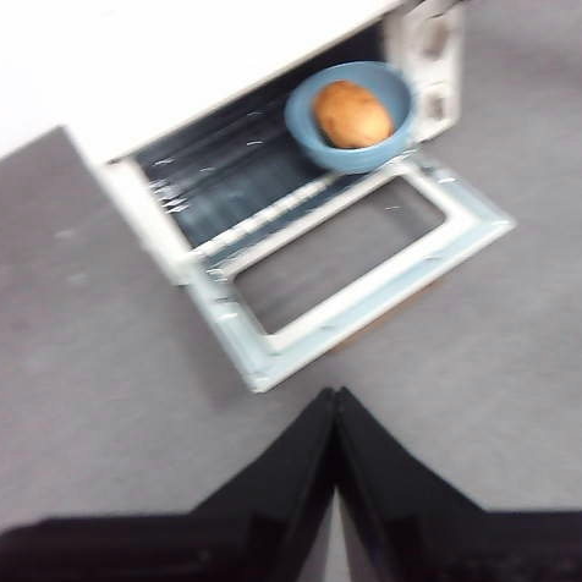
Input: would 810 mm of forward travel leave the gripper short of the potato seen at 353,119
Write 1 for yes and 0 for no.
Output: 0
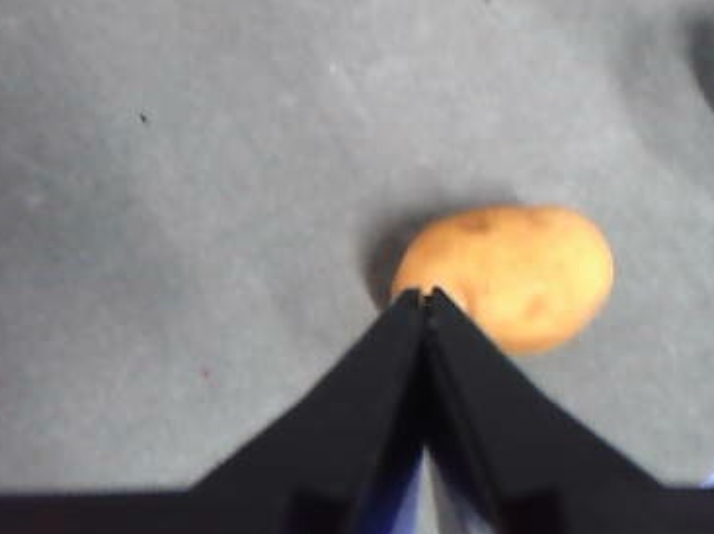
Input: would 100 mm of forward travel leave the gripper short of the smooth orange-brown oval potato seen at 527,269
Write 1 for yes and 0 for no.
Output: 1
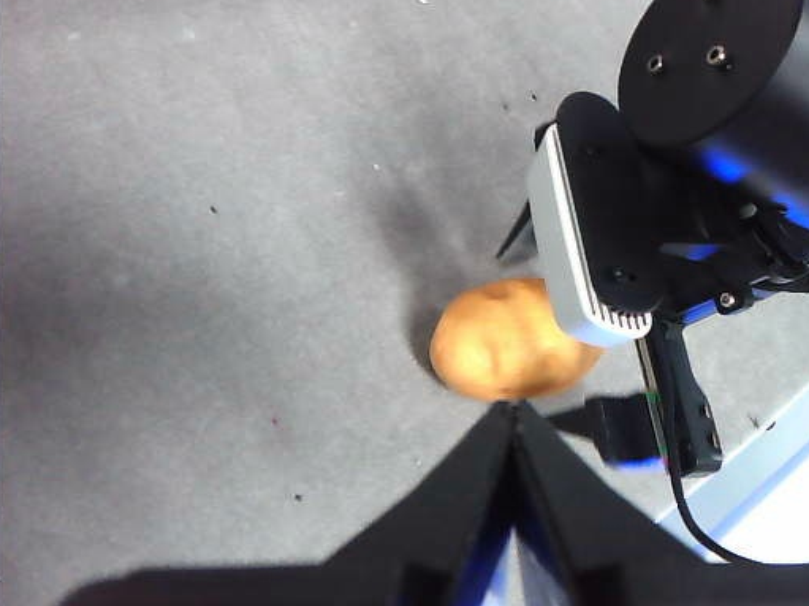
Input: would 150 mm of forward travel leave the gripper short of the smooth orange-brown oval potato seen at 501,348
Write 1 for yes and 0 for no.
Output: 1
